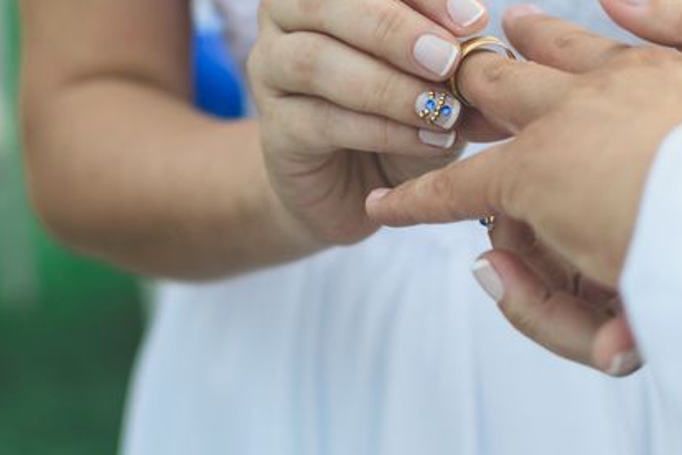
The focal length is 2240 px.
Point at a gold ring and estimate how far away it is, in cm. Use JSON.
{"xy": [471, 50], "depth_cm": 69.4}
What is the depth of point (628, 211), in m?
0.61
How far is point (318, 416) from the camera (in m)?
0.88
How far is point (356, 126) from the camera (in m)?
0.71
